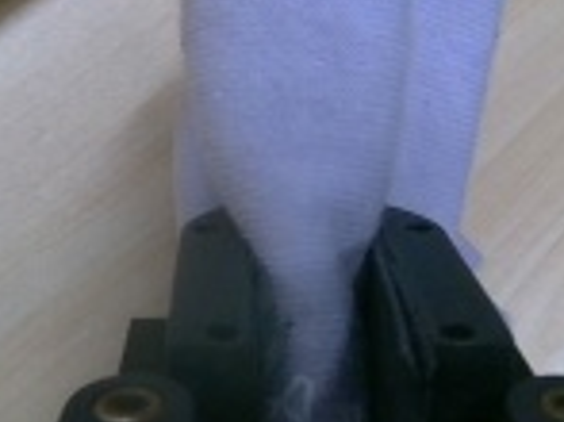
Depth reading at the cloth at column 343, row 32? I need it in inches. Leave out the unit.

3.2

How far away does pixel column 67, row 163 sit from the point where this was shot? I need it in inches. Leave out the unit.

5.9

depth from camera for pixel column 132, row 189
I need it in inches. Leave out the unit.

6.0

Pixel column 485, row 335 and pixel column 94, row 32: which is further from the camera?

pixel column 94, row 32

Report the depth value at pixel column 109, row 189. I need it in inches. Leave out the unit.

5.9

